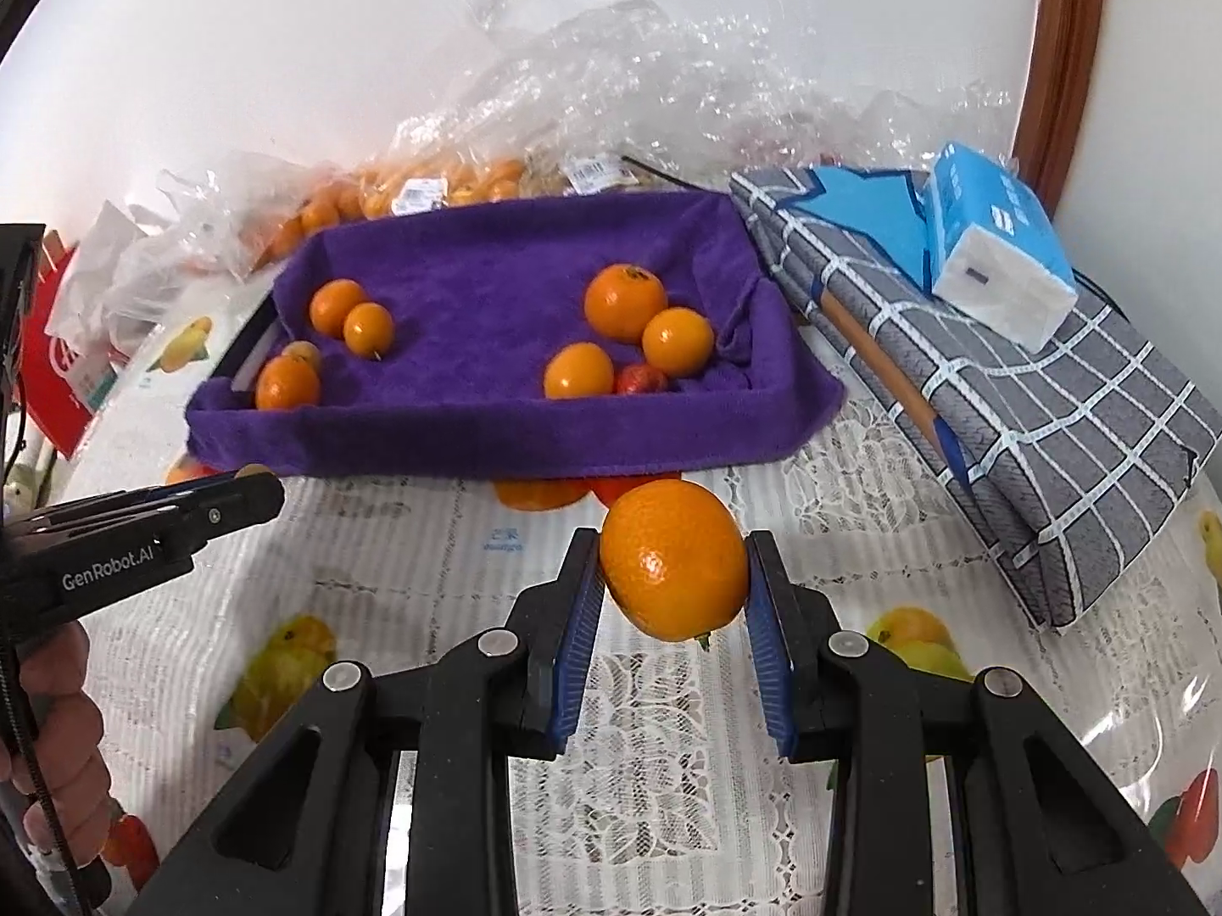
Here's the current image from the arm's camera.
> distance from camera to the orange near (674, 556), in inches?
4.1 in
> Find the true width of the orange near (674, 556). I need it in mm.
31 mm
